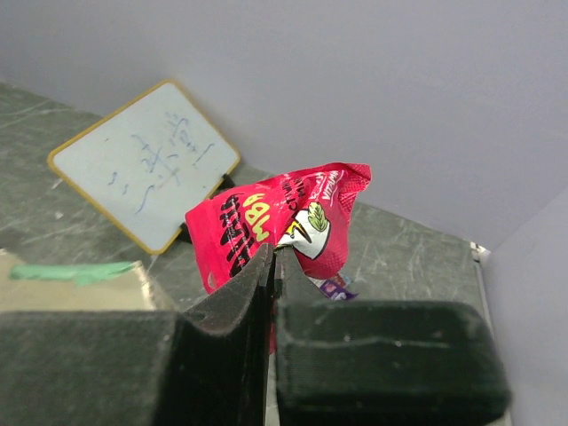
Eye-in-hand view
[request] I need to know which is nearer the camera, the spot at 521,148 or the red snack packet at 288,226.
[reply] The red snack packet at 288,226.
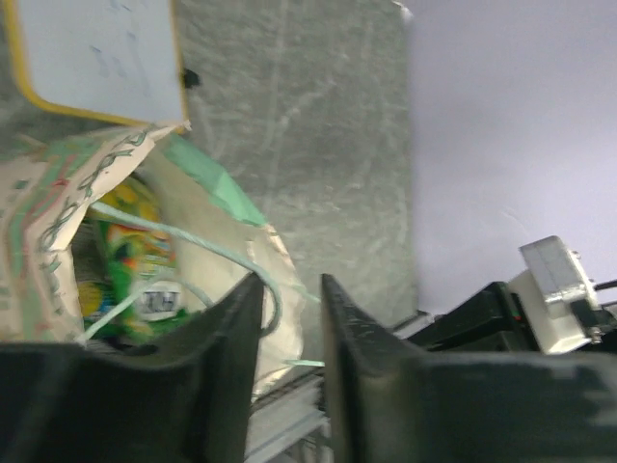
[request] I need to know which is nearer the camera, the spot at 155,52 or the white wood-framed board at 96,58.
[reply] The white wood-framed board at 96,58.
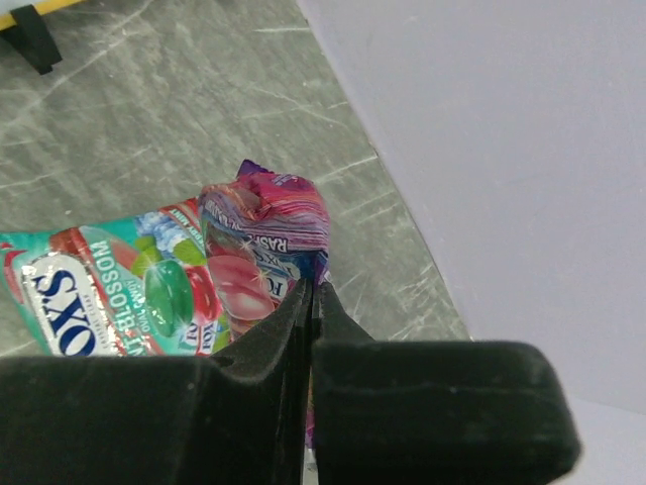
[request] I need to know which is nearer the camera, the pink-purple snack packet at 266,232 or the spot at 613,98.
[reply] The pink-purple snack packet at 266,232.
